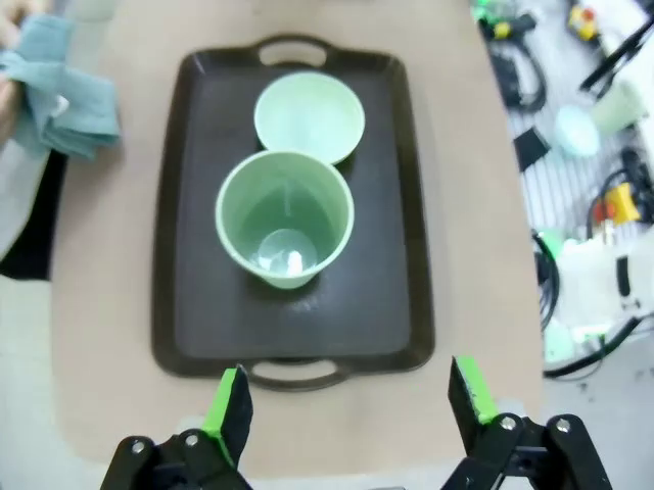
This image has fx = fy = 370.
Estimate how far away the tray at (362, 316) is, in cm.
39.8
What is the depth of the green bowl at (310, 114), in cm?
38.7
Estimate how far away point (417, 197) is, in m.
0.399
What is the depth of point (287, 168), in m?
0.258
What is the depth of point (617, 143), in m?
0.682
